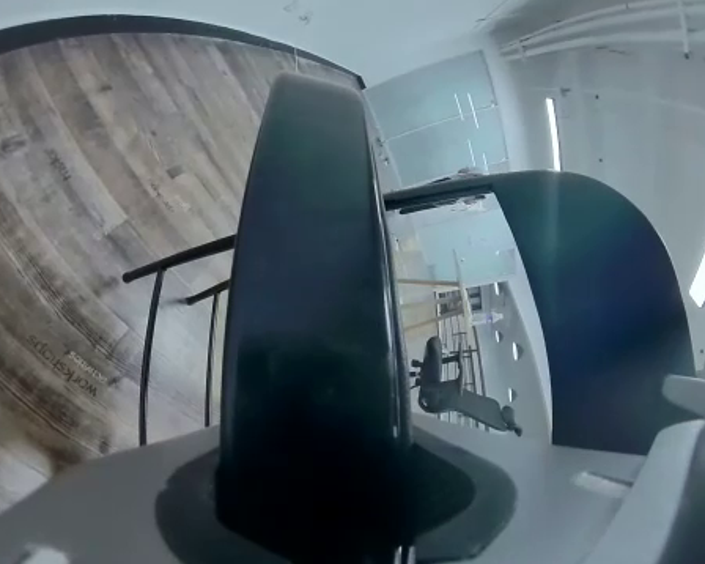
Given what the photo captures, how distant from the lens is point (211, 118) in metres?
0.72

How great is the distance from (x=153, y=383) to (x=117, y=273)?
279 millimetres

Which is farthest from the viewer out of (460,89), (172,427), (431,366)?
(460,89)

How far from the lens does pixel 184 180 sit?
24.05 inches

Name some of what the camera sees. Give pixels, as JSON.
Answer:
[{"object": "thick black seat", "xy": [317, 342]}]

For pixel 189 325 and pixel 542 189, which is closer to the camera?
pixel 542 189

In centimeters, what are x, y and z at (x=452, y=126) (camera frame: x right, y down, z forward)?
(174.8, -269.8, 362.8)

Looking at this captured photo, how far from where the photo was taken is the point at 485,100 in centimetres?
321.8

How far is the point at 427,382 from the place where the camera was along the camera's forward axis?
165.2 centimetres

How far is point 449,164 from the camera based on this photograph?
159.26 inches

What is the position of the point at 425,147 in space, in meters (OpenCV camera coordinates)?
(1.327, -2.425, 3.939)

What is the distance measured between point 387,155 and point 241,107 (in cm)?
376.9

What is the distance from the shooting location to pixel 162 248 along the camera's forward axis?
0.53m

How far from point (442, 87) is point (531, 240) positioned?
4.61m

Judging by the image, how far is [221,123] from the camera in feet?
2.51

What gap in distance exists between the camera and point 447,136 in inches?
147.45

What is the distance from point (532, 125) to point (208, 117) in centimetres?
493.4

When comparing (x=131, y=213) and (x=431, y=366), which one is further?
(x=431, y=366)
